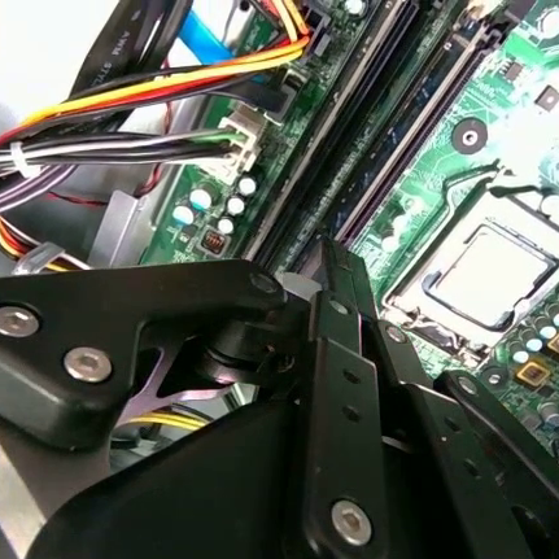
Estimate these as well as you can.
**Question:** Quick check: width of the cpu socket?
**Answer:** 6.5 cm

